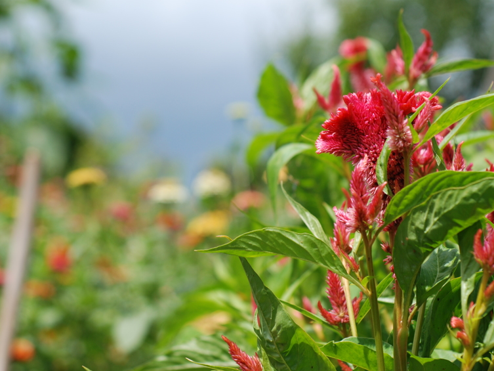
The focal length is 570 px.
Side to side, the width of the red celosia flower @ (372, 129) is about 8.5 centimetres.
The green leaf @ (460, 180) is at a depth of 34.4 centimetres.
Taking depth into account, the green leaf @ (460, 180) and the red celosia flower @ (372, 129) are 6.5 centimetres apart.
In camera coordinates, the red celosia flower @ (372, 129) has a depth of 37.7 centimetres.
